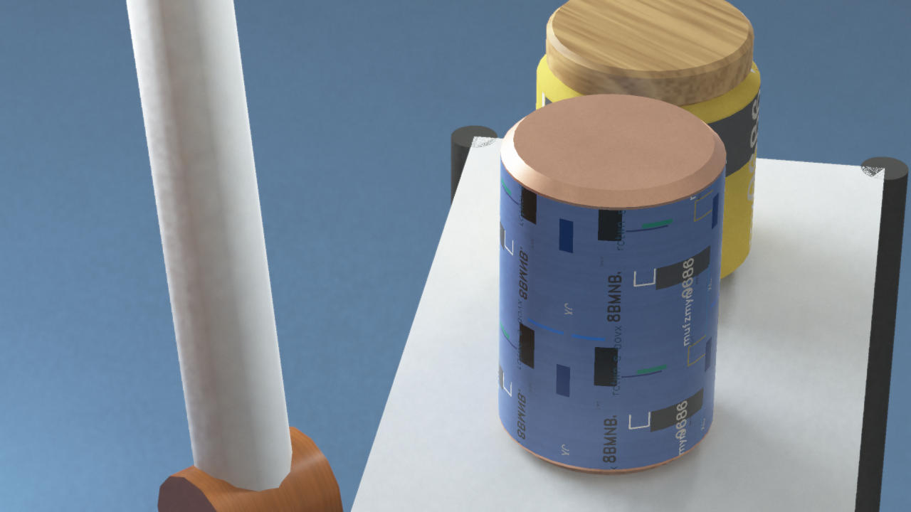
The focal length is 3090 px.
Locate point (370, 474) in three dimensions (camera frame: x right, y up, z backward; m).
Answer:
(-0.029, -0.074, -1.041)

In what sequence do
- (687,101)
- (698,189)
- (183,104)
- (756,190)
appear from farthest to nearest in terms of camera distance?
(183,104) → (756,190) → (687,101) → (698,189)

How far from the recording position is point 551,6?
2.341m

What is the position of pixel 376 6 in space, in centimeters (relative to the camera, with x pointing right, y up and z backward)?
(-6.0, 18.9, -234.2)

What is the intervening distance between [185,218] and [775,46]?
95.2 cm

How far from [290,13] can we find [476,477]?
4.342 ft

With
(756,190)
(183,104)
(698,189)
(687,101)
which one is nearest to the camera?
(698,189)

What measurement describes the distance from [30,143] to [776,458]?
118.6 cm

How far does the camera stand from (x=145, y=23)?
4.517 feet

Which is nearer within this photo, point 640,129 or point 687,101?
point 640,129

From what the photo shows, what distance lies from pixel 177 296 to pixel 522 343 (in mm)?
436

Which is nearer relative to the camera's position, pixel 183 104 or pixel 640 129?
pixel 640 129

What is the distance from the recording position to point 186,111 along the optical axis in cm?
138.8

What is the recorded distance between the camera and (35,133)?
216.7cm

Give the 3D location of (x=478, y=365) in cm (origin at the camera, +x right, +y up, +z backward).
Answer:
(0.8, -3.9, -109.9)

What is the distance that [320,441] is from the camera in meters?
1.837

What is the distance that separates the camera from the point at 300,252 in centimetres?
202.6

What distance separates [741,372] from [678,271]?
104mm

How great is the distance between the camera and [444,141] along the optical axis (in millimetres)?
2157

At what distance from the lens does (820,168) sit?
1224 millimetres

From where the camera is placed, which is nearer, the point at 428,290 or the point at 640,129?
the point at 640,129

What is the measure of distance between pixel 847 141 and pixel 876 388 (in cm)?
90.7

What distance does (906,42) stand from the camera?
7.511ft
